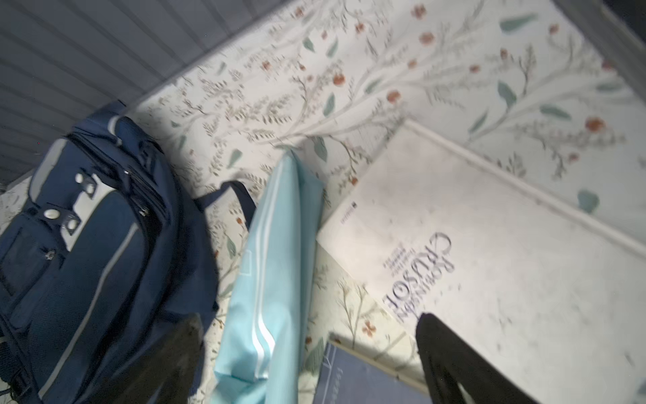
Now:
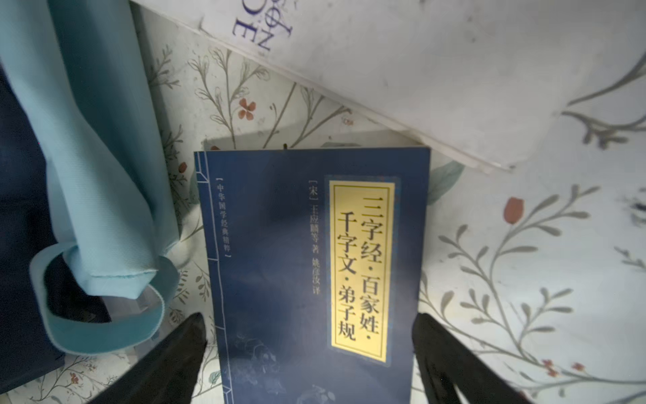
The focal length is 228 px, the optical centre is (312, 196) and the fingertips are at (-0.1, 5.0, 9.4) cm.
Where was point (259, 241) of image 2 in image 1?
out of view
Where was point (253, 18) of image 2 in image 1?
[397, 300]
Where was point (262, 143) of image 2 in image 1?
[374, 356]
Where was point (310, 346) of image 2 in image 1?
out of view
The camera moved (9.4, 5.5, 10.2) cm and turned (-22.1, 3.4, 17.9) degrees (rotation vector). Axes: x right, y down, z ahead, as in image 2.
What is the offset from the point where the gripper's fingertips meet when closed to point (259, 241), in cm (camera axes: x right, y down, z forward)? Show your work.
Same point in image 1: out of view, so can't triangulate
Estimated depth ~ 13.3 cm
Right of the camera = (x - centre x) * depth / focal length = (259 - 312) * 13.3 / 228 = -3.1 cm
Down from the camera = (y - centre y) * depth / focal length = (241 - 196) * 13.3 / 228 = 2.6 cm
Offset = (right, down, depth) - fingertips = (-3.1, 2.6, 13.3) - (-0.1, 5.0, 9.4) = (-3.0, -2.4, 3.9) cm
Would the fingertips close on that exact spot? no
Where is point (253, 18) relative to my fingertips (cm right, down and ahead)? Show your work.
Same point in image 1: (397, 300)
Lens distortion: small, but non-square pixels can throw off triangulation
Estimated depth ~ 10.7 cm
Right of the camera ~ -2.8 cm
Down from the camera ~ -7.8 cm
Offset = (right, down, depth) - fingertips = (-2.8, -7.8, 10.7) - (-0.1, 5.0, 9.4) = (-2.7, -12.8, 1.3) cm
Would the fingertips close on that exact spot? no
